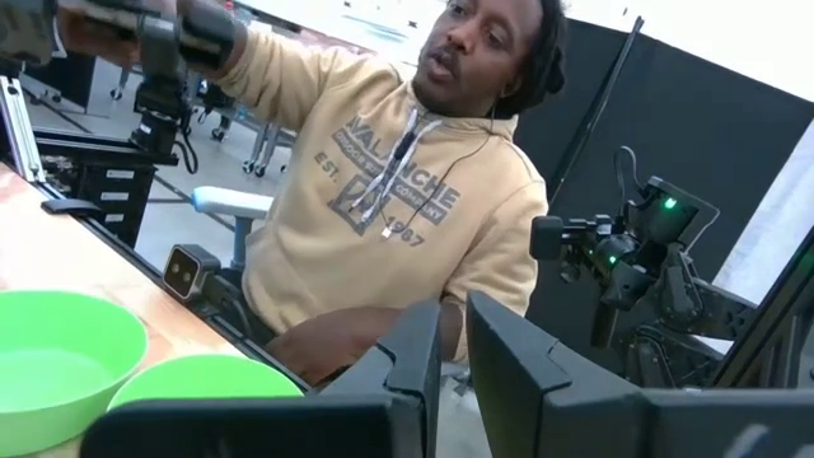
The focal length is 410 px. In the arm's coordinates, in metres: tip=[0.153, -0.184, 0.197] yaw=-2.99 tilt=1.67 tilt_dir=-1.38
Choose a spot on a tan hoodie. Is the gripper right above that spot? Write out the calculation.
Tan hoodie: pixel (380, 191)
Spot straight below the gripper: below the image
Error right in the image ≈ -0.036 m
Error up in the image ≈ 0.414 m
Image right, in the arm's axes = (cos(yaw), sin(yaw)) = (cos(-2.99), sin(-2.99)) = (-0.989, -0.151)
Image up, in the arm's axes = (-sin(yaw), cos(yaw)) = (0.151, -0.989)
Move = error right × image right + error up × image up = -0.036 × (-0.989, -0.151) + 0.414 × (0.151, -0.989) = (0.098, -0.404) m
New position = tip + move = (0.153, -0.184) + (0.098, -0.404) = (0.251, -0.588) m
Distance to move = √(0.098² + (-0.404)²) = 0.416 m
Lined up (within 0.02 m)? 0.416 ≥ 0.02, so no
